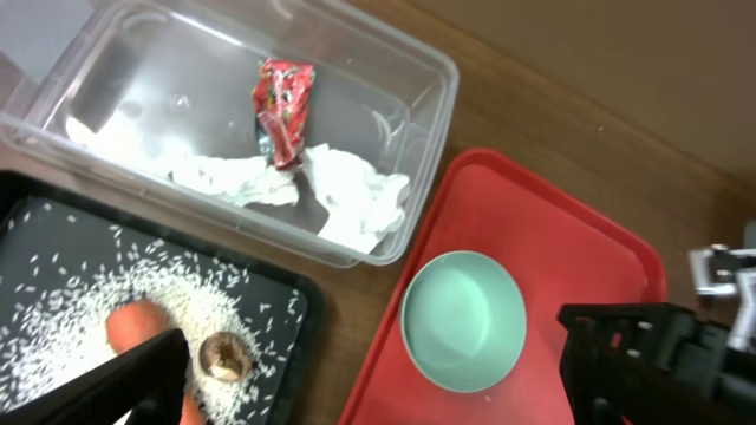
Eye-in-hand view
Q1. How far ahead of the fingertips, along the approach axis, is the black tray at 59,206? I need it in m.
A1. Approx. 0.209 meters.

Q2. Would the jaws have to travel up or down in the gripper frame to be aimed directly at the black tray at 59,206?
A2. Down.

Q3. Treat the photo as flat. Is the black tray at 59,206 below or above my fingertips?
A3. Above.

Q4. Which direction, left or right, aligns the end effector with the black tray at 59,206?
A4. Left.

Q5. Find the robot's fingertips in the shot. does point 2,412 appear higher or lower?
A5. Lower.

